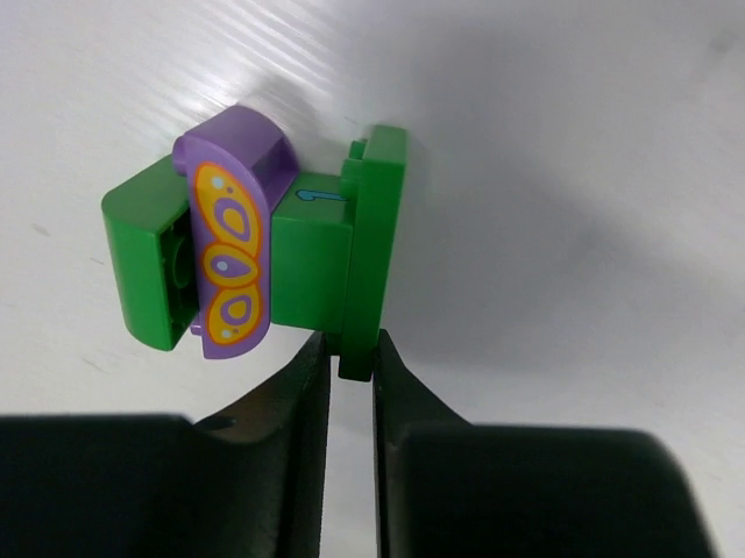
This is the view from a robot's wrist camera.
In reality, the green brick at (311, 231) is 20 mm wide.
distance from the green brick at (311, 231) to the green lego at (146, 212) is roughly 38 mm
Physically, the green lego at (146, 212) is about 46 mm in length.
